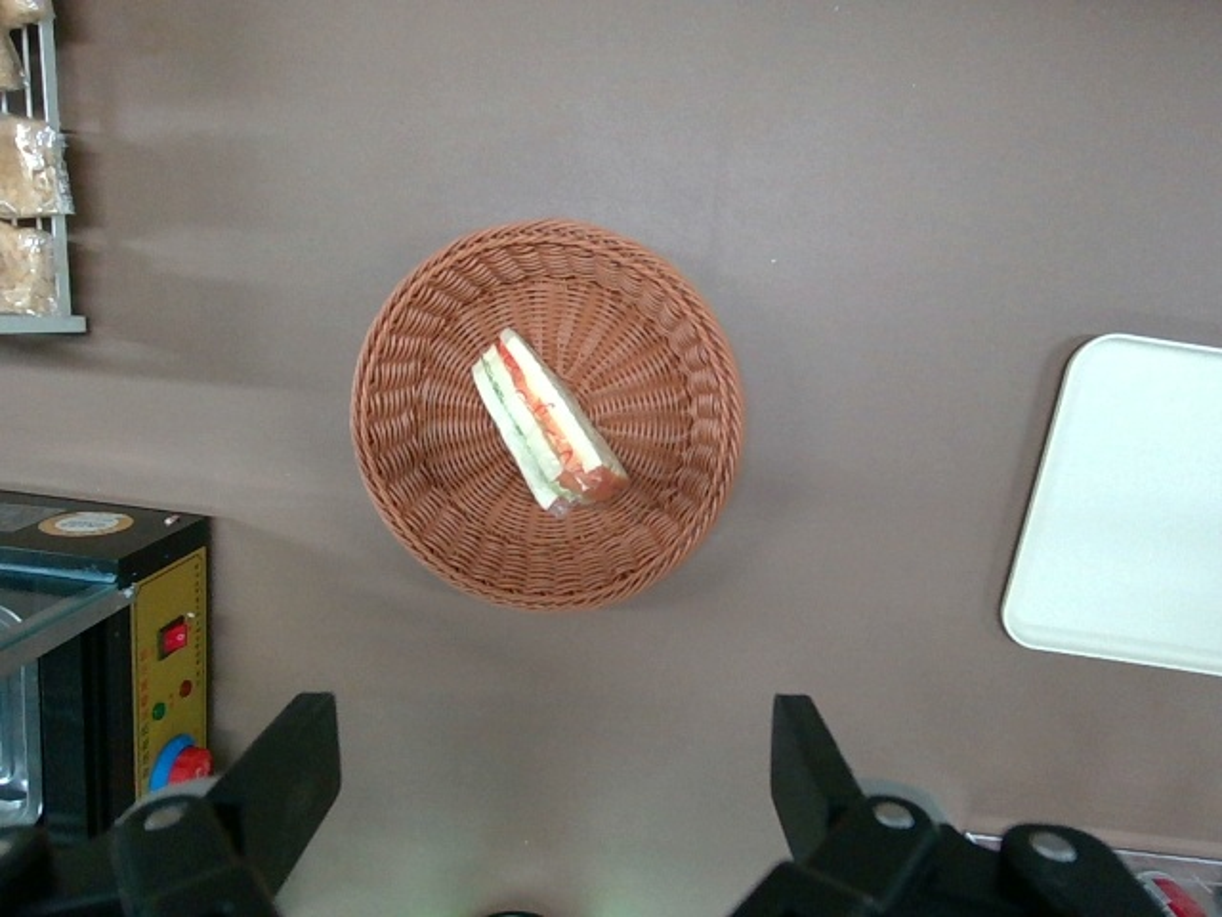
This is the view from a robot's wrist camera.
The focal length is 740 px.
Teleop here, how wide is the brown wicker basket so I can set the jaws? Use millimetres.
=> 287 mm
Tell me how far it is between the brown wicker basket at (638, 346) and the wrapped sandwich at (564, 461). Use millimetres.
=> 135 mm
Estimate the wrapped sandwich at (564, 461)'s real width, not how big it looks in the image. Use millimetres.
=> 55 mm
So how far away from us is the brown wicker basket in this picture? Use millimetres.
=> 575 mm
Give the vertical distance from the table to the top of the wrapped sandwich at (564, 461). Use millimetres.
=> 130 mm
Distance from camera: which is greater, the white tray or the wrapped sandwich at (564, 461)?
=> the white tray
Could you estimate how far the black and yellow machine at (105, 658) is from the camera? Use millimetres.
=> 521 mm
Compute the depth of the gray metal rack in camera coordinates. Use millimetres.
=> 563 mm
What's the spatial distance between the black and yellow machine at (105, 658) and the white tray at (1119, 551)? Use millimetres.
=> 784 mm
